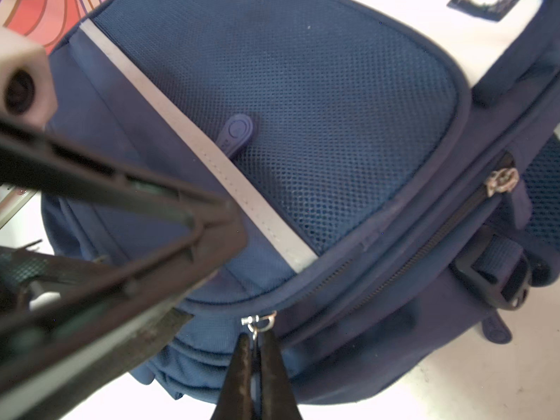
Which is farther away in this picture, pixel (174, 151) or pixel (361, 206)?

pixel (174, 151)

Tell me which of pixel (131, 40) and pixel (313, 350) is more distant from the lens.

pixel (131, 40)

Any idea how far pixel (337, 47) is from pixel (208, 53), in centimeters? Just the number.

7.0

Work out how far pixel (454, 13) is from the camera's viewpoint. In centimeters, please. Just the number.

11.4

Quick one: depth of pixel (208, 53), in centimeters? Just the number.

13.0

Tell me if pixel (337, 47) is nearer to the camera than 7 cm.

No

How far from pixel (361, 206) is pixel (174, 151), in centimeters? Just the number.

8.7

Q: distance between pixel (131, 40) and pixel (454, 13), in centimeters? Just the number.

18.2

